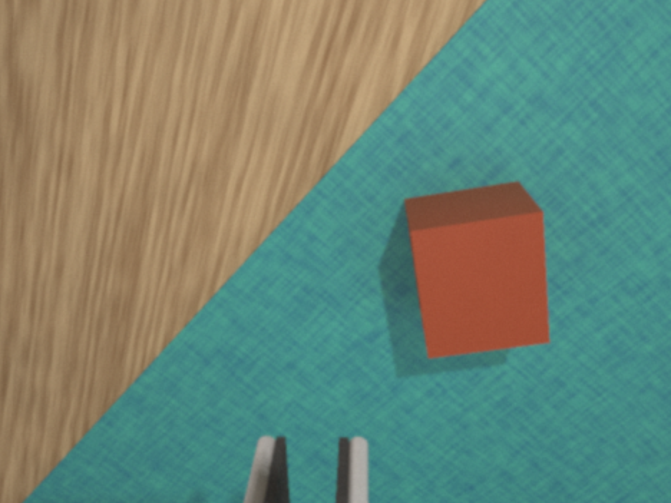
[INFO] nearest pick (the surface at <109, 294>, the block at <479, 268>): The block at <479, 268>.
[INFO] farther from viewpoint the surface at <0, 442> vs the surface at <390, 132>: The surface at <0, 442>.
[INFO] the surface at <311, 156> camera distance: 24 cm.
[INFO] the surface at <528, 201> range from camera: 22 cm.
[INFO] the surface at <528, 201>–the block at <479, 268> distance: 3 cm.
[INFO] distance the surface at <390, 132> to the surface at <346, 169>: 2 cm.
[INFO] the surface at <346, 169> range from camera: 24 cm.
